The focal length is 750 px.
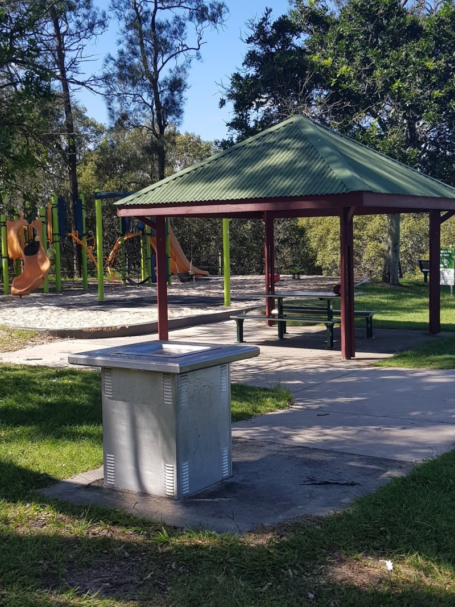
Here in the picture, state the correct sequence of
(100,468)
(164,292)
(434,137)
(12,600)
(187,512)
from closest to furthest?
(12,600) → (187,512) → (100,468) → (164,292) → (434,137)

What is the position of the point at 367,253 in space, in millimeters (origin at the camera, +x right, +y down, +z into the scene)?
(5540, -1986, 29750)

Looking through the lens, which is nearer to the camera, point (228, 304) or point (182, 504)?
point (182, 504)

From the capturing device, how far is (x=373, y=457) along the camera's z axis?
18.8ft

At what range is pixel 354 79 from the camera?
2303cm

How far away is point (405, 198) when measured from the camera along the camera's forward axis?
1116 centimetres

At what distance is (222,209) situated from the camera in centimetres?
1076

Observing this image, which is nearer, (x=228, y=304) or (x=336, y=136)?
(x=336, y=136)

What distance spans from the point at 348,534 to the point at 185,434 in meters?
1.28

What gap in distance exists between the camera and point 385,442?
6.16 m

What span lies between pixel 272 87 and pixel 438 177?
6047 mm

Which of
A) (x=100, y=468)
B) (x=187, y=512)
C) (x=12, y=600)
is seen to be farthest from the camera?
(x=100, y=468)

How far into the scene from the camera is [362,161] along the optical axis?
11.8m

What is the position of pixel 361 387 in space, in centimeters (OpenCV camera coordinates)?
(153, 96, 857)

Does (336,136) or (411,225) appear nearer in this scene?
(336,136)

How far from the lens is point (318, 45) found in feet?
79.4

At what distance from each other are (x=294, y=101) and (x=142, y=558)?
2179cm

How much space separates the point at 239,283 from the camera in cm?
2564

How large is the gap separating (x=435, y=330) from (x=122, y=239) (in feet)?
47.4

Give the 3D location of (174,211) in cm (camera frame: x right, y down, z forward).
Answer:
(-80, -140, 1143)

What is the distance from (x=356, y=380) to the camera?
897cm

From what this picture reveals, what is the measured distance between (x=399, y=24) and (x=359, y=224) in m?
8.93

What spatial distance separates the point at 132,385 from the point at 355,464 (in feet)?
5.87
